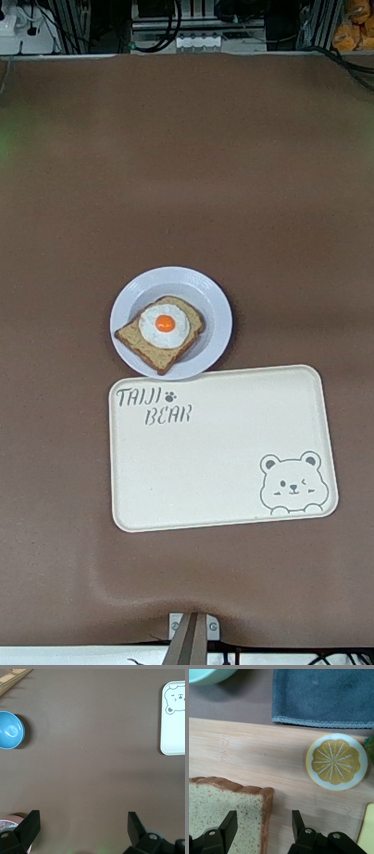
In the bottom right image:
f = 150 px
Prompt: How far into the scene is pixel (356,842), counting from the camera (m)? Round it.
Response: 0.16

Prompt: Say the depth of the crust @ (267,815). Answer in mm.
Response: 179

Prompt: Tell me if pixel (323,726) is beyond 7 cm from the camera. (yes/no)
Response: yes

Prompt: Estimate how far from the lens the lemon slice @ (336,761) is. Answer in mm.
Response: 152

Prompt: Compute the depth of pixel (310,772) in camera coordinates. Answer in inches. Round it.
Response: 6

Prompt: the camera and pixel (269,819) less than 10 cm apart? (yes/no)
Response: no

